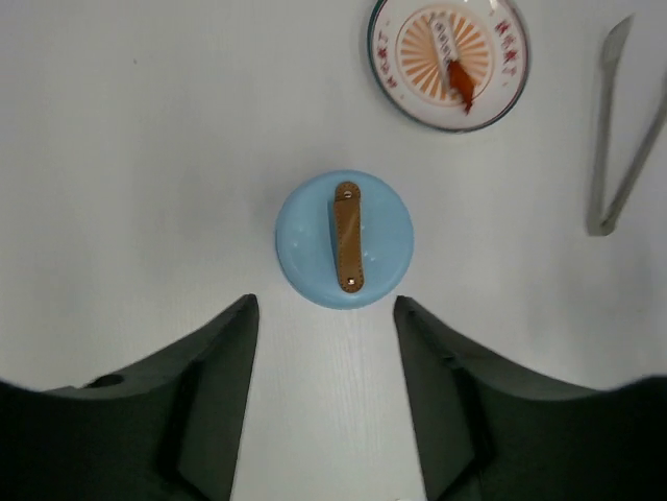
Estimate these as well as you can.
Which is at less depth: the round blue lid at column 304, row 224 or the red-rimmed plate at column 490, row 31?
the round blue lid
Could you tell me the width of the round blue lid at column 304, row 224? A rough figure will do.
around 10 centimeters
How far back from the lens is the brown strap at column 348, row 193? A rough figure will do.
around 30 centimeters
